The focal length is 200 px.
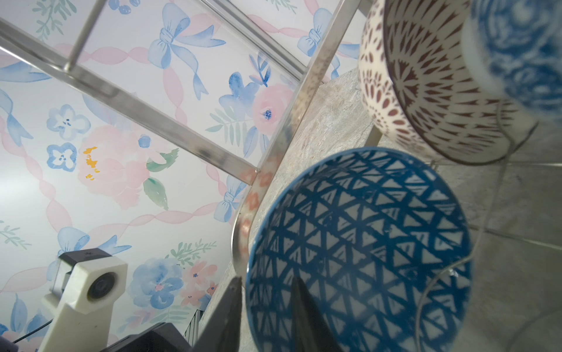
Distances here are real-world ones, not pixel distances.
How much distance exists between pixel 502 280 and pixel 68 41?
72.5 centimetres

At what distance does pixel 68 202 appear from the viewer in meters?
0.457

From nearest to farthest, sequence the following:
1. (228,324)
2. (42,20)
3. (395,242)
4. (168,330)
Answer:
(228,324) → (395,242) → (168,330) → (42,20)

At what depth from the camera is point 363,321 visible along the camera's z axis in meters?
0.116

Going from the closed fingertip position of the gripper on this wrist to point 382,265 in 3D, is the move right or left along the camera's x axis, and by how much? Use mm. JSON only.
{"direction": "right", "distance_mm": 70}

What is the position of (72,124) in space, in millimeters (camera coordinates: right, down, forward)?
(-438, -108, 439)

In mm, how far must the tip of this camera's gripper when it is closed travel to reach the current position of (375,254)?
73

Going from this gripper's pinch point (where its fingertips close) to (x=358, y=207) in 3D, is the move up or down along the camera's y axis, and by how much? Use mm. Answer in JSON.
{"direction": "up", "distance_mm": 33}

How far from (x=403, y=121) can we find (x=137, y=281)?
675 millimetres

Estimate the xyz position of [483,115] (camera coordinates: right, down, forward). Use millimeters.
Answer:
(136, -36, 124)

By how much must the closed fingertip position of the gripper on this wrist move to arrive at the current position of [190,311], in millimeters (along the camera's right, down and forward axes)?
(-238, 330, 501)

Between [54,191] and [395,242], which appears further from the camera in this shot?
[54,191]

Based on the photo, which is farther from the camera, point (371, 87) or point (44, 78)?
point (44, 78)

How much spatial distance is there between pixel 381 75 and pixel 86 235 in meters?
0.655

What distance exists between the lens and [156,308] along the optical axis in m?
0.563

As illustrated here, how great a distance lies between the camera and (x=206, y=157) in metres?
0.125

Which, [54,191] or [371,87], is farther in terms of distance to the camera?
[54,191]

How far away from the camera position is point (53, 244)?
46.2 centimetres

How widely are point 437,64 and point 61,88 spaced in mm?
645

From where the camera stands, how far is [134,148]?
0.485 m

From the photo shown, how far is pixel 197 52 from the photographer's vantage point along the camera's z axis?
497 mm

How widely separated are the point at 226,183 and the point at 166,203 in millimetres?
164

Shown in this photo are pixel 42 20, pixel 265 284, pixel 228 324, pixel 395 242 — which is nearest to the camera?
pixel 228 324

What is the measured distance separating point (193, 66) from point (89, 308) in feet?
1.639

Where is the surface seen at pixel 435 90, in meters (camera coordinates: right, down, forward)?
(0.118, -0.057, 0.139)

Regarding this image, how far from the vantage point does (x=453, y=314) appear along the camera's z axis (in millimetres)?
101

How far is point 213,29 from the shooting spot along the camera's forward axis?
49.9cm
